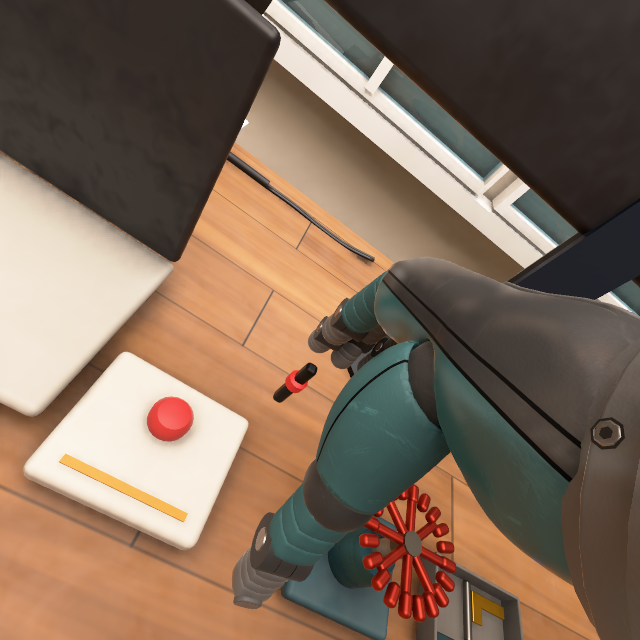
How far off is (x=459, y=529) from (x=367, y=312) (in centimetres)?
50.2

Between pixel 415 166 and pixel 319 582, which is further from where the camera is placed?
pixel 415 166

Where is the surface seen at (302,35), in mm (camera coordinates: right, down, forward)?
(-46, -742, 995)

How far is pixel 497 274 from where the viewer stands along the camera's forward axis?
1.399 meters

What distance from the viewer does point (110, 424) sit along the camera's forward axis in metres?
0.333

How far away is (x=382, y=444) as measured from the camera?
0.089 meters

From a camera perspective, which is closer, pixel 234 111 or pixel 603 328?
pixel 603 328

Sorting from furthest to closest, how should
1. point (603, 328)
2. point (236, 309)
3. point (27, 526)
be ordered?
point (236, 309)
point (27, 526)
point (603, 328)

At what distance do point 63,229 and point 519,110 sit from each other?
0.471 m

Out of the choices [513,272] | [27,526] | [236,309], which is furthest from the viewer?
[513,272]

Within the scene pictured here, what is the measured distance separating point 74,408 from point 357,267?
0.531 meters

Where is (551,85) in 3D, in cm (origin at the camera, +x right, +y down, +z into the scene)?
(20.7, -21.0, 34.1)

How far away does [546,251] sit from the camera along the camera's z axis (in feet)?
3.975

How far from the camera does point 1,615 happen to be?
26.1 centimetres

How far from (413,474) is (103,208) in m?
0.448

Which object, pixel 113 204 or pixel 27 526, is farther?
pixel 113 204

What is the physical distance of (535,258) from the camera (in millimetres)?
1215

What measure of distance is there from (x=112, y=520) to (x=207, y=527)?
0.083 m

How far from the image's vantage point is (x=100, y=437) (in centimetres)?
32.4

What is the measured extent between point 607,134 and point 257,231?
464mm

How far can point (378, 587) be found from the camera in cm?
29.7

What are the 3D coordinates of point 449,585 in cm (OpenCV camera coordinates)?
(11.2, 23.1, 33.1)

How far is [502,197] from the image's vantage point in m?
1.159
